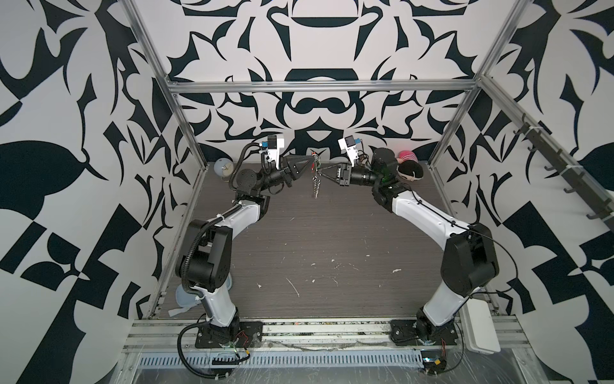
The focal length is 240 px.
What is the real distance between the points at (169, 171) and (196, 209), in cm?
19.8
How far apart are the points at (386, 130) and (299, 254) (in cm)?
70.4
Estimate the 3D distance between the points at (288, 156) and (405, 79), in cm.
61.3
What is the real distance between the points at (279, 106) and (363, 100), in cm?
36.5
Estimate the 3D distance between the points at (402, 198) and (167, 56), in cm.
95.1
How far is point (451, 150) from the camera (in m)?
1.153
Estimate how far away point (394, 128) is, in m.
1.146
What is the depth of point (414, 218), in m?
0.587
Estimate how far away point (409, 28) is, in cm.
82.3
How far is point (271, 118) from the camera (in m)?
1.093
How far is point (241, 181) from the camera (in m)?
0.644
